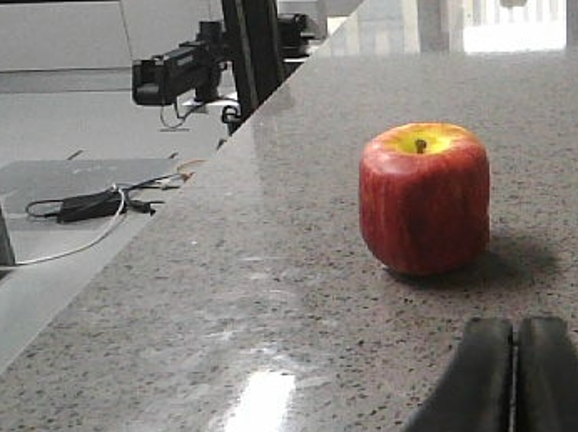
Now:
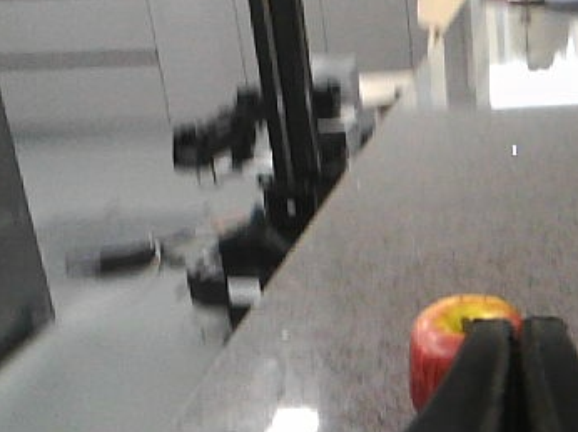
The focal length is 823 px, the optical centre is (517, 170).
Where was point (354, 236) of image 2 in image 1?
[313, 110]
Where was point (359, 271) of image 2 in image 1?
[318, 137]
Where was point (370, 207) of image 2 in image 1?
[330, 87]
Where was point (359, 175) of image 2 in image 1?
[321, 63]
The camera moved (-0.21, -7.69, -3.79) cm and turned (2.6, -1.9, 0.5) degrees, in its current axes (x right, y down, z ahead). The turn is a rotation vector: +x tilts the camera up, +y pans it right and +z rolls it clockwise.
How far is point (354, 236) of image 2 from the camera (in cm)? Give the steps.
In image 1: (313, 110)
Lens distortion: small
Corrected for the turn = (313, 110) rotated by (-2.6, 1.9, -0.5) degrees = (342, 149)
Shift in y = 149 − 236 = -87 px
Pixels from centre = 149 − 170 = -21 px
Depth = (focal length × move down − pixels from centre × move ahead) / shift = (823 × (-7.69) − (-21) × (-3.79)) / (-87) = (-6328.87 − 79.59) / (-87) = -6408.46 / (-87) = 73.7 cm
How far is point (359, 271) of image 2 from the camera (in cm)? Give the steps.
In image 1: (318, 137)
Lens distortion: small
Corrected for the turn = (318, 137) rotated by (-2.6, 1.9, -0.5) degrees = (347, 176)
Shift in y = 176 − 271 = -95 px
Pixels from centre = 176 − 170 = 6 px
Depth = (focal length × move down − pixels from centre × move ahead) / shift = (823 × (-7.69) − 6 × (-3.79)) / (-95) = (-6328.87 − (-22.74)) / (-95) = -6306.13 / (-95) = 66.4 cm
